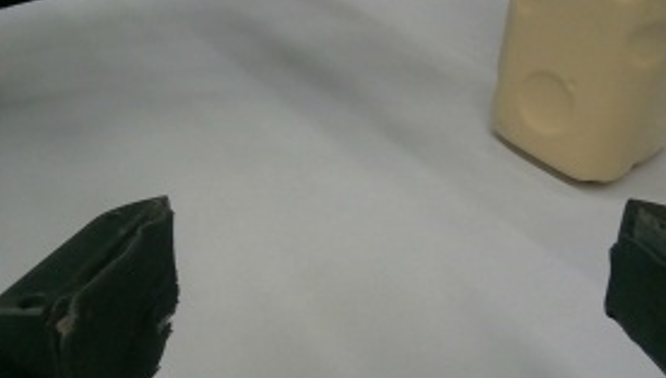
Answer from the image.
Not the pixel distance, the real one: how far is the cup at (611, 66) from the surface at (527, 239)? Round it. Use a full sentence.
Answer: The distance from the cup at (611, 66) to the surface at (527, 239) is 0.09 meters.
Give the depth of the cup at (611, 66) relative to the camera. Round it. Use a full sentence.
Answer: By my estimate, the cup at (611, 66) is 0.22 meters from the camera.
Can you tell how far the surface at (527, 239) is from the camera? Round it. Use a full sentence.
Answer: In this image, the depth of the surface at (527, 239) is roughly 0.25 meters.
